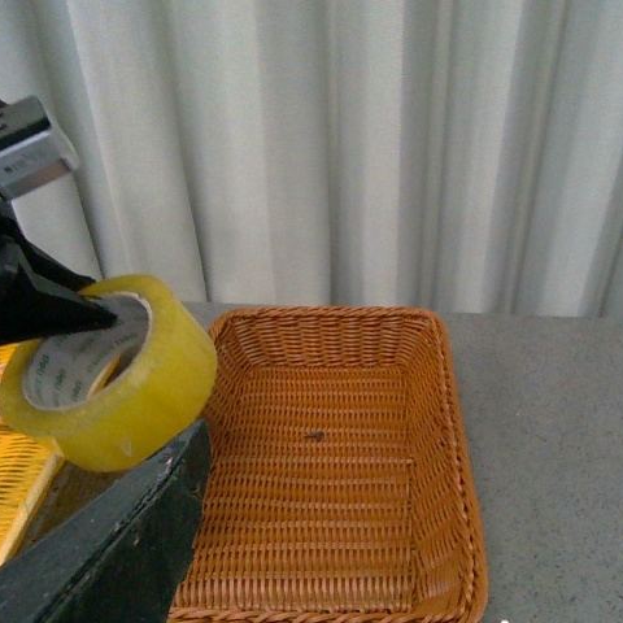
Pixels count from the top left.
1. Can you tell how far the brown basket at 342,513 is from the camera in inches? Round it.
16 inches.
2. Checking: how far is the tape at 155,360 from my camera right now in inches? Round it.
11 inches.
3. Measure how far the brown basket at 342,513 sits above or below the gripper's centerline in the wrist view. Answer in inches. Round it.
Down 10 inches.
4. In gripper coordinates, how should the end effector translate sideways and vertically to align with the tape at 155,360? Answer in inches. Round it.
Left 5 inches / down 4 inches.
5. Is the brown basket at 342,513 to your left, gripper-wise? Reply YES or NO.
YES.
